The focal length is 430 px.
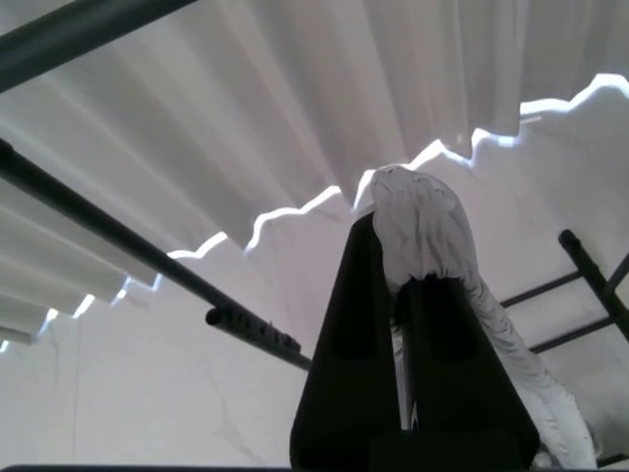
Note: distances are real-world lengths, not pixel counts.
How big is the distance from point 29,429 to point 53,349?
270mm

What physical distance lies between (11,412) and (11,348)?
0.817 feet

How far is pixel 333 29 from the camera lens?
0.989m

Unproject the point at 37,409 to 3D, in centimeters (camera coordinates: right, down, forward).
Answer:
(-95.8, 60.5, 154.8)

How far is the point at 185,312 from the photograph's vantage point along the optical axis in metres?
1.517

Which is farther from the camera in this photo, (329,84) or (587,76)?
(587,76)

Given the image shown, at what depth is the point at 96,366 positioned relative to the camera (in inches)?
60.81

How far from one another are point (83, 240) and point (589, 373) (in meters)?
1.486

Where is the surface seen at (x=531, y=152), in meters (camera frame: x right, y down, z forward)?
(0.715, -0.275, 1.337)

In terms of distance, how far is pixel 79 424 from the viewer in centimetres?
146.7

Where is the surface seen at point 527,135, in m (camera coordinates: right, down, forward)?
(0.718, -0.338, 1.369)

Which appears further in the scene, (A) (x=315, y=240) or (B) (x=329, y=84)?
(A) (x=315, y=240)

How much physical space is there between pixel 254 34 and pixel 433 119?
24.93 inches

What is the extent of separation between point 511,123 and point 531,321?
637 millimetres

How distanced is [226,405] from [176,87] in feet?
3.009

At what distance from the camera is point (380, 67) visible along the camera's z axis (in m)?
1.095

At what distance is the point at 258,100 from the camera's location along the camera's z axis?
1.115 meters

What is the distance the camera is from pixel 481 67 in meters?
1.153

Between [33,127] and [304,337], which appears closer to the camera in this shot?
[33,127]

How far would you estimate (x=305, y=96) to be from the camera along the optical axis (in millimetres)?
1114

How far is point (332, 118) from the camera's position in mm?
1219
